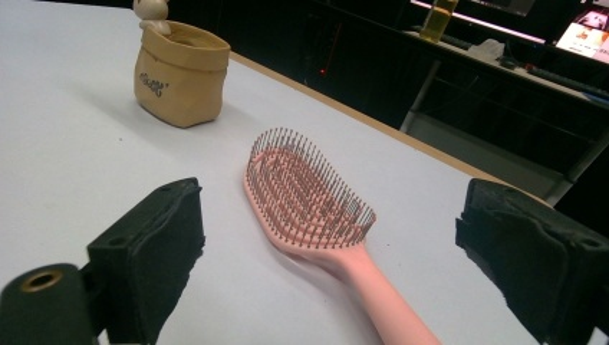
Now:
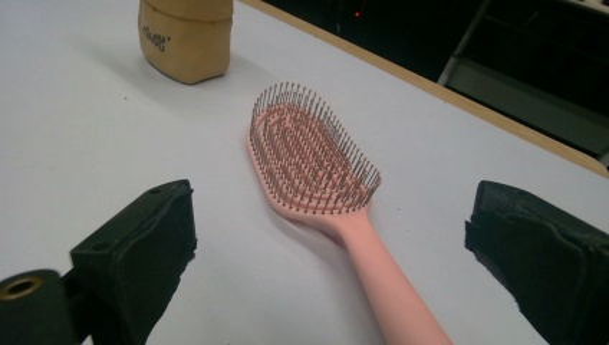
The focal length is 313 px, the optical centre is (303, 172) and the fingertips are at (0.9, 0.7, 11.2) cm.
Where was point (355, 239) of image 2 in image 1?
[357, 270]
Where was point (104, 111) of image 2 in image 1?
[99, 151]
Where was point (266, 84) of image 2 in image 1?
[257, 129]
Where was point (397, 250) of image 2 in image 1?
[392, 283]
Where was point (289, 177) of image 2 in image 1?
[288, 215]
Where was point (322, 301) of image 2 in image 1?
[331, 334]
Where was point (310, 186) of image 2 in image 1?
[309, 223]
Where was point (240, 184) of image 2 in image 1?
[240, 223]
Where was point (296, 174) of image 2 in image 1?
[294, 212]
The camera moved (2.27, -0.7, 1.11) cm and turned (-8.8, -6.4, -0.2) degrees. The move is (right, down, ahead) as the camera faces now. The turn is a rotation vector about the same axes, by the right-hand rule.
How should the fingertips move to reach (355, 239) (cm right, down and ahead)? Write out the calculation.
Match in image 1: (357, 270)
Lens distortion: small
Corrected for the turn = (357, 270) rotated by (8.8, 6.4, 0.2) degrees = (391, 221)
Parallax in x = 391 - 355 = 36 px
Pixels from centre = 391 - 303 = 88 px
Depth = (focal length * move right - pixels from centre * move ahead) / parallax = (313 * 2.27 - 88 * 1.11) / 36 = (710.51 - 97.68) / 36 = 612.83 / 36 = 17.0 cm
Right of the camera = (x - centre x) * depth / focal length = (355 - 303) * 17.0 / 313 = 2.8 cm
Down from the camera = (y - centre y) * depth / focal length = (239 - 172) * 17.0 / 313 = 3.6 cm
Offset = (right, down, depth) - fingertips = (2.8, 3.6, 17.0) - (0.9, 0.7, 11.2) = (1.9, 2.9, 5.8) cm
Between the fingers? no
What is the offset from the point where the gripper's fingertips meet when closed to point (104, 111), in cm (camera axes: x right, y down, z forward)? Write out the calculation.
Match in image 1: (99, 151)
Lens distortion: small
Corrected for the turn = (99, 151) rotated by (8.8, 6.4, 0.2) degrees = (142, 104)
Parallax in x = 142 - 104 = 38 px
Pixels from centre = 142 - 303 = -161 px
Depth = (focal length * move right - pixels from centre * move ahead) / parallax = (313 * 2.27 - (-161) * 1.11) / 38 = (710.51 - (-178.71)) / 38 = 889.22 / 38 = 23.4 cm
Right of the camera ~ -15.1 cm
Down from the camera ~ -4.6 cm
Offset = (right, down, depth) - fingertips = (-15.1, -4.6, 23.4) - (0.9, 0.7, 11.2) = (-16.0, -5.3, 12.2) cm
Between the fingers? no
